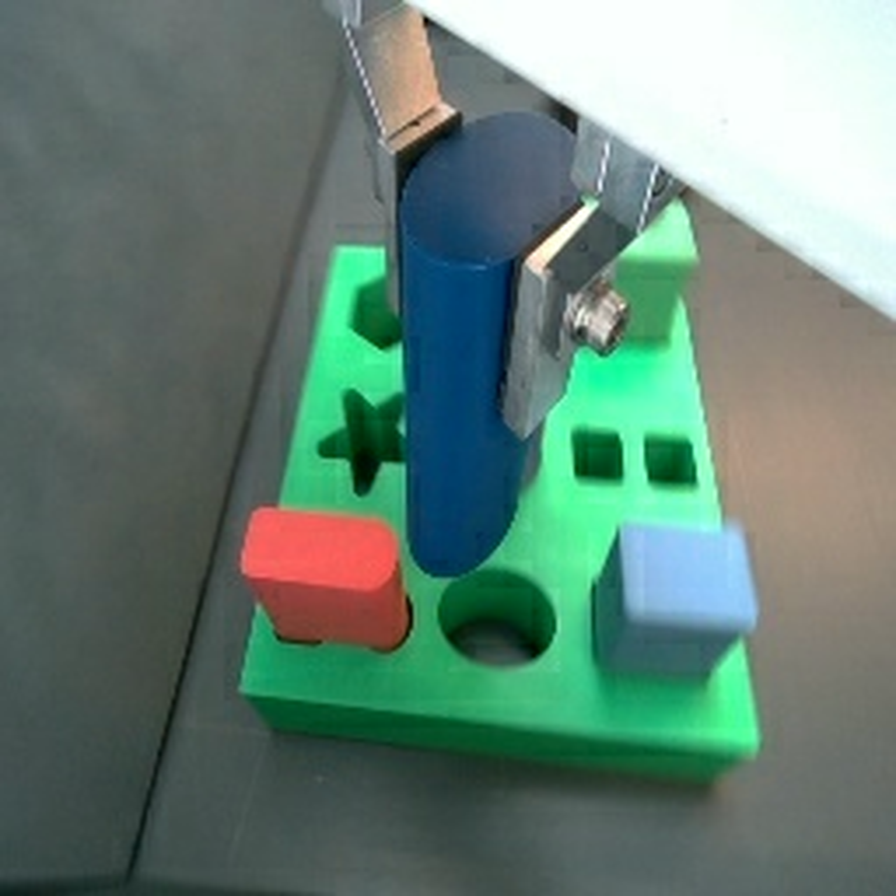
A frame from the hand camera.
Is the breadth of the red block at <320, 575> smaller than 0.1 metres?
Yes.

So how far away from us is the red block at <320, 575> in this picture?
21.6 centimetres.

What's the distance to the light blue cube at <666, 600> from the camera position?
20.8 centimetres.

